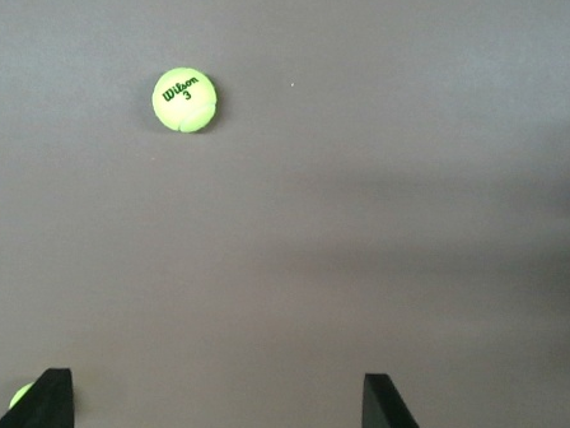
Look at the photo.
the point at x=461, y=181 vs the point at x=162, y=94 nearer ... the point at x=162, y=94
viewer distance to the point at x=342, y=228 ... 61.0 cm
the point at x=71, y=249 distance to camera ... 58.9 cm
